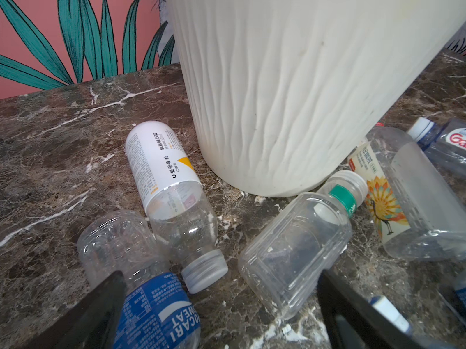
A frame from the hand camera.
What left-right shift would put the TCP in line with the blue Pocari bottle near (160, 319) in cm? Answer: My estimate is 4.1 cm to the left.
Does the white-capped bottle near (179, 211) lie left or right of the jaws? Answer: Left, judging by the image.
In the gripper frame, what's the up/down move from the current aim to the blue Pocari bottle near (160, 319) in cm? Answer: Around 6.1 cm down, I think.
